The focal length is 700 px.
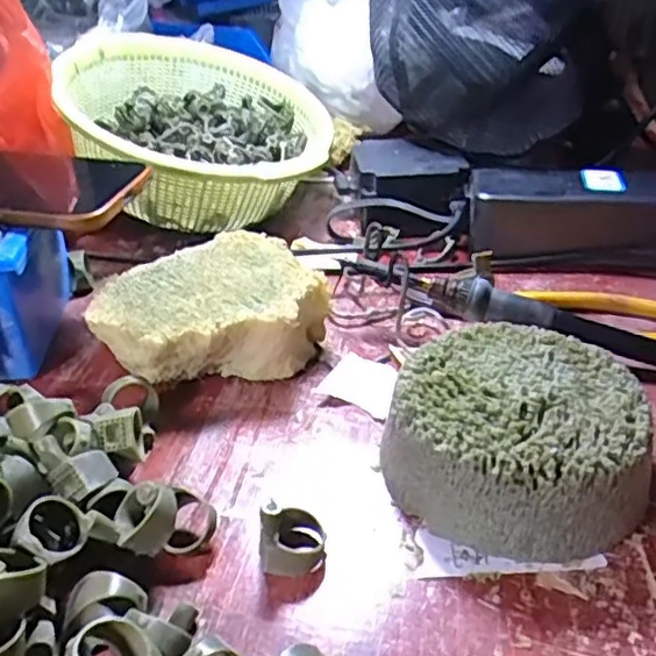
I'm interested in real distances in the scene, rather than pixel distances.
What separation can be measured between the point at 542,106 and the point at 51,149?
347mm

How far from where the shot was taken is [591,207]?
439 millimetres

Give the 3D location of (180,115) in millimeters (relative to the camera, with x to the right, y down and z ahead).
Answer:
(-110, -159, 520)

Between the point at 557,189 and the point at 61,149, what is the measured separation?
0.319 metres

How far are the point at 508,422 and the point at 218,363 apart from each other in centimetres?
15.9

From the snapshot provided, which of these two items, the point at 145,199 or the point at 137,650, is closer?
the point at 137,650

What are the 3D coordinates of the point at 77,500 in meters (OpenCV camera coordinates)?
(-0.095, 0.065, 0.264)

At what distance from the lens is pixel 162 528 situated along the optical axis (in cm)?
25.7

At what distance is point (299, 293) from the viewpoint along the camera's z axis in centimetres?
35.7

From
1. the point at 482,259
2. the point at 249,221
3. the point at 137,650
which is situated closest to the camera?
the point at 137,650

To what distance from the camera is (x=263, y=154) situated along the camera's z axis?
0.505 meters

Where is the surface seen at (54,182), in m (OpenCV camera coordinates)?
(-0.180, -0.096, 0.456)

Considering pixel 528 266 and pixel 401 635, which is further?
pixel 528 266

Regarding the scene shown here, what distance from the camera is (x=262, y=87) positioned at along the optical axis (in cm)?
57.5

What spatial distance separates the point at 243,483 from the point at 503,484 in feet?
0.376

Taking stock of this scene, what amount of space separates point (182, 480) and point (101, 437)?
43 mm

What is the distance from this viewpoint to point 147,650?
0.214m

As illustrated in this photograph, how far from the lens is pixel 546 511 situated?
0.833ft

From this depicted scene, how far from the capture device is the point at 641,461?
26.5cm

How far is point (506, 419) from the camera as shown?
10.61 inches

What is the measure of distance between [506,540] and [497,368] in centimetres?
7.1

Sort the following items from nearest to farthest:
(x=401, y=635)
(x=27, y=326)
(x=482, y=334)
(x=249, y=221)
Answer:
(x=401, y=635)
(x=482, y=334)
(x=27, y=326)
(x=249, y=221)

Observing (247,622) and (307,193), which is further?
(307,193)
